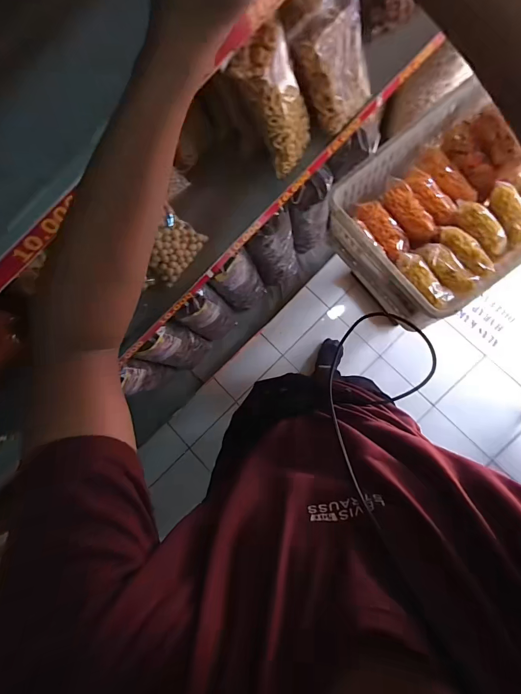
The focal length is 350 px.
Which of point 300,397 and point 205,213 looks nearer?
point 300,397

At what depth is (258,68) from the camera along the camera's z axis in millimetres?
502

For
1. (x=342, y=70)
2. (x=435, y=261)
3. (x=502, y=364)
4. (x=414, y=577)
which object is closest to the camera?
(x=414, y=577)

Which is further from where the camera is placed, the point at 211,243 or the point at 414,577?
the point at 211,243

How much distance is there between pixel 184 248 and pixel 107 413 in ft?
1.456

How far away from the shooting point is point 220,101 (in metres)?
0.644

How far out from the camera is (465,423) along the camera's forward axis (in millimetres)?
1384

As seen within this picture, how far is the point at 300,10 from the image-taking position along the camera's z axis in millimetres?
575

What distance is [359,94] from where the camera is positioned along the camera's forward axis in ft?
2.075

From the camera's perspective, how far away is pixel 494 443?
1361mm

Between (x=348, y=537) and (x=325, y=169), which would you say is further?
(x=325, y=169)

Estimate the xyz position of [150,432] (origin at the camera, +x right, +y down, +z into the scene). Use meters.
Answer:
(-0.390, 0.305, 1.227)

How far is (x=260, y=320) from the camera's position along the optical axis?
1.398m

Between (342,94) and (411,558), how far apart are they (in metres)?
0.699

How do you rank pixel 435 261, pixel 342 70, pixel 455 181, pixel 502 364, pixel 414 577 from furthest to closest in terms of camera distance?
pixel 502 364
pixel 455 181
pixel 435 261
pixel 342 70
pixel 414 577

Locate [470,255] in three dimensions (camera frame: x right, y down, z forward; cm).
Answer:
(48.8, -21.2, 80.3)

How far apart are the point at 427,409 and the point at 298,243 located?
33.44 inches

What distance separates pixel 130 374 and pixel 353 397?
0.668m

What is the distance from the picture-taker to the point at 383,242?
3.132ft

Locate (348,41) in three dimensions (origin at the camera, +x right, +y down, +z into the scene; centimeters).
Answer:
(14.2, -49.5, 56.1)

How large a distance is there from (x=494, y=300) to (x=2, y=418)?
66.63 inches

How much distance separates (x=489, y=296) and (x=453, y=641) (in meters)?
1.554

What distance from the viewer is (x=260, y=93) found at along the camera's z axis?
1.756ft
